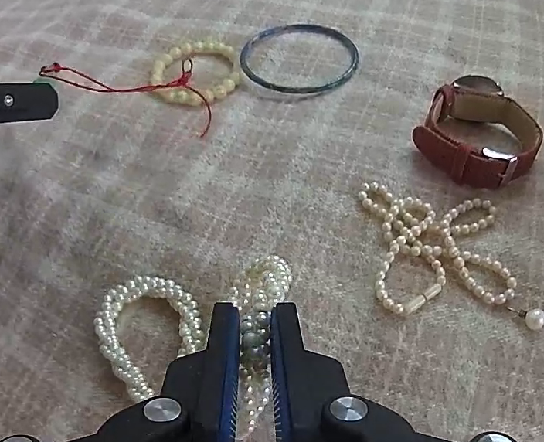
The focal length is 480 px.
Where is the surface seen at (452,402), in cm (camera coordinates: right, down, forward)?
(6.6, 6.6, 15.6)

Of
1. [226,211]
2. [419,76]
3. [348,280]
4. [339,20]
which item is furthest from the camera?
[339,20]

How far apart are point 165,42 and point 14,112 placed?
14.1 cm

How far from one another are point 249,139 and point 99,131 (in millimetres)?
88

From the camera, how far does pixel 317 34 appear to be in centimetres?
28.7

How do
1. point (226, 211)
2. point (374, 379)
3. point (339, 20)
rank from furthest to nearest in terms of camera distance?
1. point (339, 20)
2. point (226, 211)
3. point (374, 379)

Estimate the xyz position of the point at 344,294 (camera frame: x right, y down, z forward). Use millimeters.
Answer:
(29, 29, 185)

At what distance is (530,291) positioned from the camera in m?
0.174

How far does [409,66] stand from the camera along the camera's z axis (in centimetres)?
26.0

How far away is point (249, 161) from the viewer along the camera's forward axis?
0.755 ft

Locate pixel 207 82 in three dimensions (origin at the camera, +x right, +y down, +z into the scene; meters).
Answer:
(-0.038, -0.081, 0.270)

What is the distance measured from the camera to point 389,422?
73 mm

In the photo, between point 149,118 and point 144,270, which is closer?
point 144,270

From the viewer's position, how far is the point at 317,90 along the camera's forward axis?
253 mm

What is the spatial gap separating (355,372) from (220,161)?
0.399ft

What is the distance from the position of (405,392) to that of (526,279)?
7.1cm

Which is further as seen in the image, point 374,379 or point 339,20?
point 339,20

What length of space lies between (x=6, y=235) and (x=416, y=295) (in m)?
0.200

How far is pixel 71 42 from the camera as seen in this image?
1.024 feet

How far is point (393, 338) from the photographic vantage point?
0.564ft

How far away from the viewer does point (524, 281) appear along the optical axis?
177mm

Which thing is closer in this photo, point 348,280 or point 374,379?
point 374,379

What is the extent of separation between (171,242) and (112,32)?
0.193m
